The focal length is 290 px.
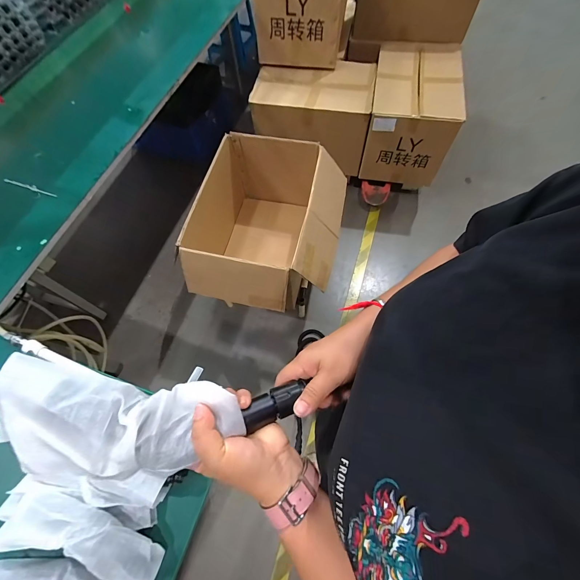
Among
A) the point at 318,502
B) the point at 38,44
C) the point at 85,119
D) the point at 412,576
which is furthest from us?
the point at 38,44

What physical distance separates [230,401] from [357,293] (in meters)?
1.224

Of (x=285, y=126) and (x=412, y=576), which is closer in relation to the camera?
(x=412, y=576)

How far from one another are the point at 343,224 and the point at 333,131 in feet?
1.477

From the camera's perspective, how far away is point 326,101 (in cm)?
126.4

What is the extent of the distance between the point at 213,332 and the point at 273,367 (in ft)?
1.101

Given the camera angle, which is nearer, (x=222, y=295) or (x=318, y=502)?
(x=318, y=502)

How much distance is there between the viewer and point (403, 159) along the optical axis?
1357mm

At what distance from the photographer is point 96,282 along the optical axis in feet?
4.604

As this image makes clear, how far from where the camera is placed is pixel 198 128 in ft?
5.997

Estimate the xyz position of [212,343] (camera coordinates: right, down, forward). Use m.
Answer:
(-0.360, 0.248, 1.330)

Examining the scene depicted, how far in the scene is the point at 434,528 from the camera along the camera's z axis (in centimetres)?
16.0

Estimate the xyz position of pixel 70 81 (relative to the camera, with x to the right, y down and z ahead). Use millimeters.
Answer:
(-1013, -959, 1326)

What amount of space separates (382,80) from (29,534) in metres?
1.742

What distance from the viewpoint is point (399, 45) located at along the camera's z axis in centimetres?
140.5

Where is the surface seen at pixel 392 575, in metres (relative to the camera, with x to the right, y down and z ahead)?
(0.059, 0.164, 0.165)

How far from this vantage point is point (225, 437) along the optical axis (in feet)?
0.899

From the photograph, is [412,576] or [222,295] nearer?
[412,576]

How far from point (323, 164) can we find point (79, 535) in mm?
1115

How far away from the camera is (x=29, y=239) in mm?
775

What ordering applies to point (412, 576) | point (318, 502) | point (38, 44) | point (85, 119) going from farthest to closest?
point (38, 44) > point (85, 119) > point (318, 502) > point (412, 576)

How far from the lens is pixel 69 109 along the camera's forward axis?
1.004m

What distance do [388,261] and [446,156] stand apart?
54.0 centimetres
